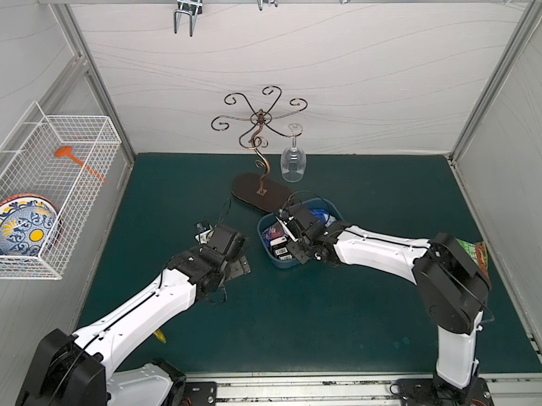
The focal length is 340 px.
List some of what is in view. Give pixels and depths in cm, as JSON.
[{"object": "orange plastic spoon", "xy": [65, 151], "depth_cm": 79.4}, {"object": "blue yellow patterned plate", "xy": [19, 225], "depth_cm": 63.2}, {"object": "metal scroll cup stand", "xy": [263, 191], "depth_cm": 111.1}, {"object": "aluminium base rail", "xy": [258, 397], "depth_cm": 76.2}, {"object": "white wire basket", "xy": [29, 209], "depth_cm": 63.1}]
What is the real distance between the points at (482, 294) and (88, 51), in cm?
108.5
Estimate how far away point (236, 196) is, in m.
1.104
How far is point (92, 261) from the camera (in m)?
1.027
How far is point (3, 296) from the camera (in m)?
0.687
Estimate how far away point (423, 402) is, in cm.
74.6
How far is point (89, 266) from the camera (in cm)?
100.7
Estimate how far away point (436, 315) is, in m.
0.523
